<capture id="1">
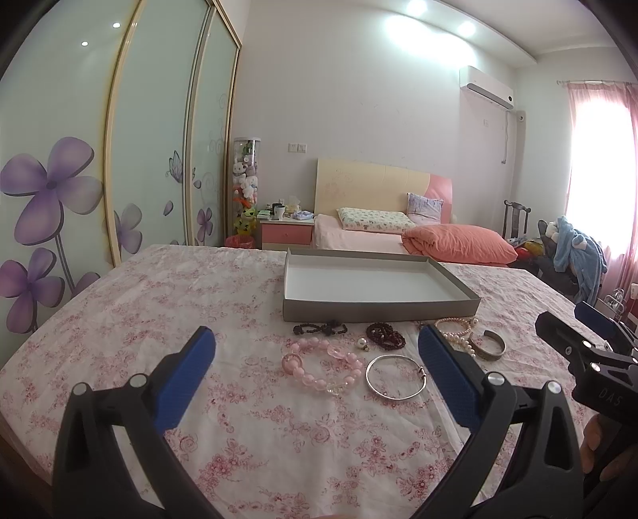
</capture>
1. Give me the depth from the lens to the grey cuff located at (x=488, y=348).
Around 0.28 m.
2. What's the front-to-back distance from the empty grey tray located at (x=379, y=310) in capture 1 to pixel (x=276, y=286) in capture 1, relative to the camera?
Around 0.09 m.
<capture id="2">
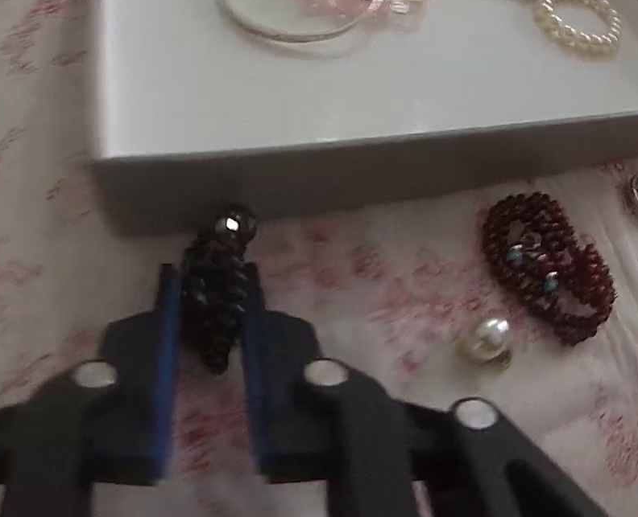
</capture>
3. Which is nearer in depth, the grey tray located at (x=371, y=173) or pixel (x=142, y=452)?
Pixel (x=142, y=452).
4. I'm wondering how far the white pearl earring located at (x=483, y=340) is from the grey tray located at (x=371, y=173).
Around 0.06 m.
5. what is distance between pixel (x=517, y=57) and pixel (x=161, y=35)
Around 0.16 m.
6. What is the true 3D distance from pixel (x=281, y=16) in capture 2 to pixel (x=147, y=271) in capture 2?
Around 0.12 m.
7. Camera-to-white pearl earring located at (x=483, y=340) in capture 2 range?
Around 0.13 m.
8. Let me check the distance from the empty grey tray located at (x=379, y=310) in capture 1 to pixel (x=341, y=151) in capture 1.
Around 2.20 m.
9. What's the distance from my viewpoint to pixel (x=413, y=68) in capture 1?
Around 1.89 m.
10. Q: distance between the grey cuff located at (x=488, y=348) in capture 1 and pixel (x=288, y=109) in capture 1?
Around 2.41 m.
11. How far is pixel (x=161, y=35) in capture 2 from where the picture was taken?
Around 0.17 m.
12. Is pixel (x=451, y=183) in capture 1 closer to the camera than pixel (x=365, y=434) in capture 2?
No.
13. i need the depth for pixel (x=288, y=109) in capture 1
Around 2.03 m.
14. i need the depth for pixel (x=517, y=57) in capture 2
Around 0.20 m.
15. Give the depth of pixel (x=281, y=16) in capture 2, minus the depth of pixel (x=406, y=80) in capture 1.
-1.76 m.
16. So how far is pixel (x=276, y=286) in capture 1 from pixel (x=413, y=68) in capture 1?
Around 2.79 m.
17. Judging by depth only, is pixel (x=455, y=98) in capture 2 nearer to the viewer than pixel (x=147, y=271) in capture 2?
No.
